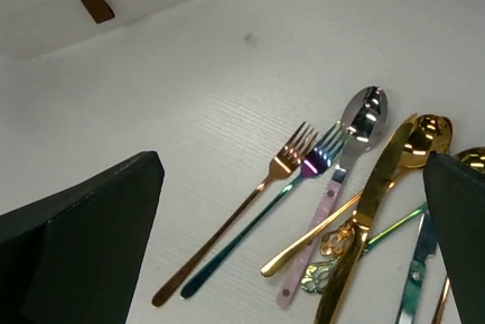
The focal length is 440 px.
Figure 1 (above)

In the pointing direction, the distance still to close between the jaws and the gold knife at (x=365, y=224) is 9 cm.
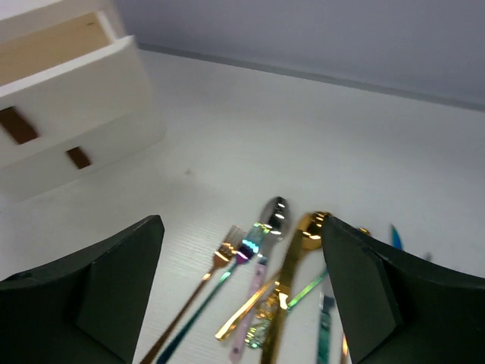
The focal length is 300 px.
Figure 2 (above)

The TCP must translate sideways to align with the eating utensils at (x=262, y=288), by 3 cm right.
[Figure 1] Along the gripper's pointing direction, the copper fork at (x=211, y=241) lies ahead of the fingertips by 8 cm.
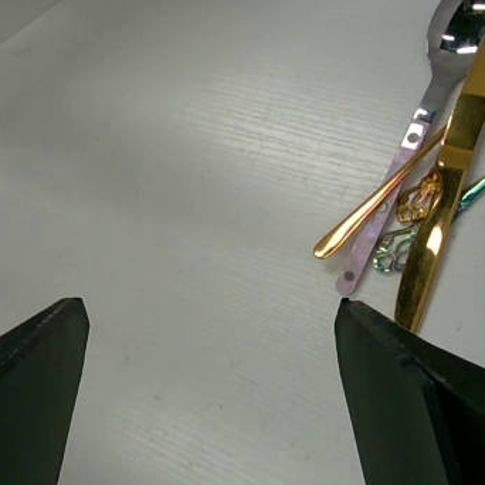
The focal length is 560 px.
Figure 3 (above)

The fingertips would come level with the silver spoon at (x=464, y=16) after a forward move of 23 cm.
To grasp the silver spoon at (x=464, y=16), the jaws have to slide right.
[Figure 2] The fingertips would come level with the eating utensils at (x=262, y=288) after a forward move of 6 cm.
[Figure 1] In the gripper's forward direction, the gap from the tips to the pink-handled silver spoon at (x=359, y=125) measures 17 cm.
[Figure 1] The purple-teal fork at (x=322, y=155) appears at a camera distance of 42 cm.
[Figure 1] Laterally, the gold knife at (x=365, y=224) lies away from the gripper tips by 7 cm right.
